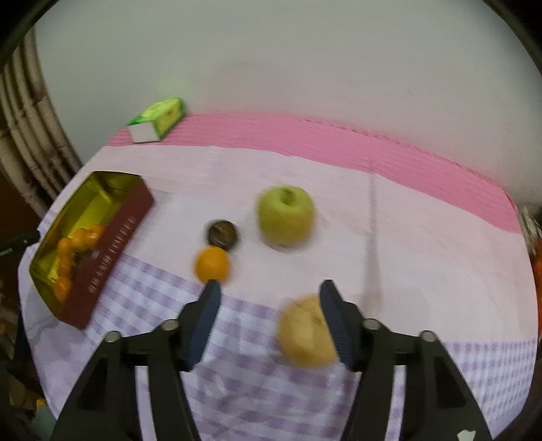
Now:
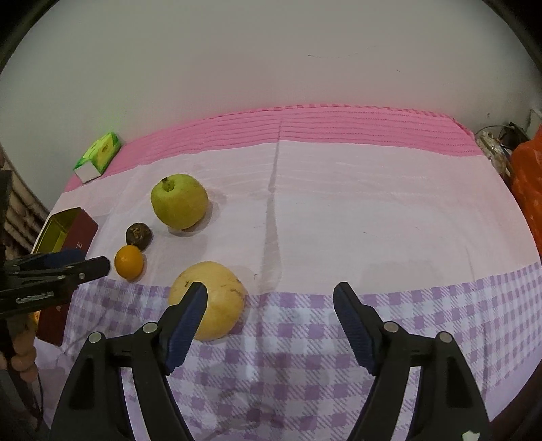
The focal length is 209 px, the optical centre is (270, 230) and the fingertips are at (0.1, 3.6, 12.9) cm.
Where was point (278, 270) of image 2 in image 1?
[380, 312]
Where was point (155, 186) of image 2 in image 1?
[268, 192]
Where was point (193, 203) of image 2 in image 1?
[306, 223]
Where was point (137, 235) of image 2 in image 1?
[226, 237]
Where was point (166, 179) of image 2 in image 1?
[288, 191]
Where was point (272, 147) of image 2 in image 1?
[365, 177]
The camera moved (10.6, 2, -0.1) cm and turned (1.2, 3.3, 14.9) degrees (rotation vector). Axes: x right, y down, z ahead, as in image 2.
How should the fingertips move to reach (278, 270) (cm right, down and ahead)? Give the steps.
Same point in image 1: (380, 312)
Lens distortion: too large to triangulate
Depth ≈ 18.3 cm
Right of the camera = (x − centre x) × depth / focal length = (278 − 270) × 18.3 / 209 = 0.7 cm
Down from the camera = (y − centre y) × depth / focal length = (270 − 230) × 18.3 / 209 = 3.5 cm
Offset = (right, down, depth) − fingertips = (0.7, 3.5, 18.3) − (0.1, 3.6, 12.9) = (0.6, -0.1, 5.4) cm
Between the fingers? no
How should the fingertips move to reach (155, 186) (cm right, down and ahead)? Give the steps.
Same point in image 1: (268, 192)
Lens distortion: too large to triangulate
Depth ≈ 20.6 cm
Right of the camera ≈ -12.8 cm
Down from the camera ≈ -4.9 cm
Offset = (right, down, depth) − fingertips = (-12.8, -4.9, 20.6) − (0.1, 3.6, 12.9) = (-12.9, -8.5, 7.7) cm
Between the fingers? no
